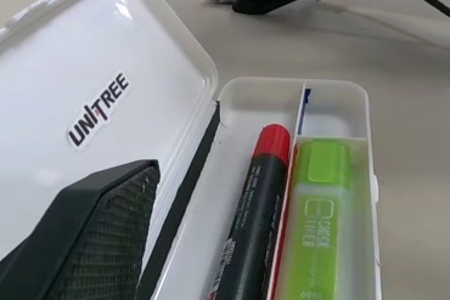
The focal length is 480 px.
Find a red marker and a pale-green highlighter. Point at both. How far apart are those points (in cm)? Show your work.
Red marker: at (247, 238), depth ~ 17.2 cm
Pale-green highlighter: at (316, 250), depth ~ 17.1 cm
Gap in the image plane ~ 2.5 cm
Depth gap = 17.2 - 17.1 = 0.1 cm
Total distance = sqrt(gap in the image plane**2 + depth gap**2) = sqrt(2.5**2 + 0.1**2) = 2.5 cm
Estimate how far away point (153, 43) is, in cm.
23.6
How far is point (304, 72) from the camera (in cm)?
31.2
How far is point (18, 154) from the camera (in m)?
0.147
